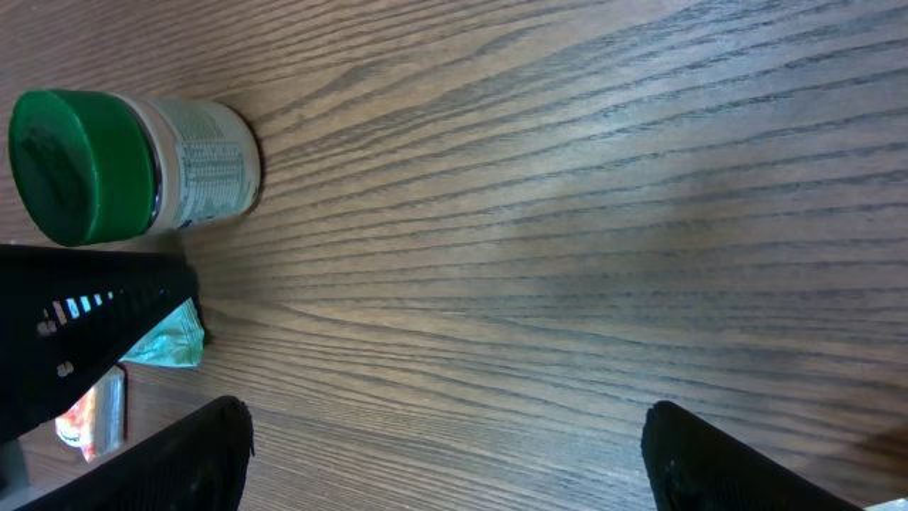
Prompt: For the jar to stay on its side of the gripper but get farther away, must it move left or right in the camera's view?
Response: left

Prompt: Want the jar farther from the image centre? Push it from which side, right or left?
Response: right

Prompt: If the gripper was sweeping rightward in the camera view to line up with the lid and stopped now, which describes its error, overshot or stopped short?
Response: overshot

